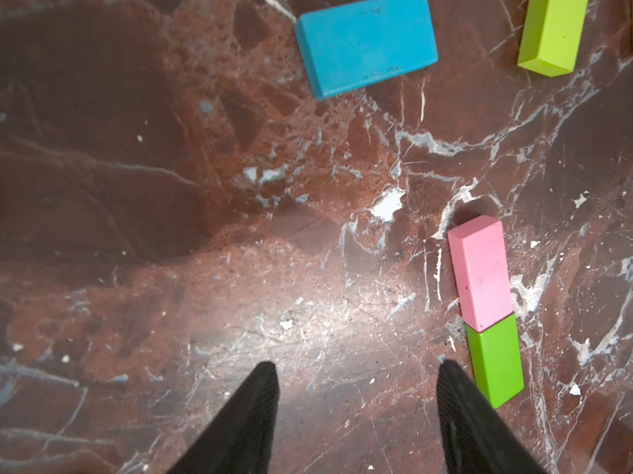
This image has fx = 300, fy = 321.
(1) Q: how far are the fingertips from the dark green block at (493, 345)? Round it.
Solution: around 13 centimeters
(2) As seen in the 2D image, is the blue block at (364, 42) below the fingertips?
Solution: no
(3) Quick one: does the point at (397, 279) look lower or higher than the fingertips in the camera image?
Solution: higher
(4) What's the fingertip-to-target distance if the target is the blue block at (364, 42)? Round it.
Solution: around 12 centimeters
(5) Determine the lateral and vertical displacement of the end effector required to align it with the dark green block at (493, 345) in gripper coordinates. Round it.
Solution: 9 centimeters to the right; 7 centimeters down
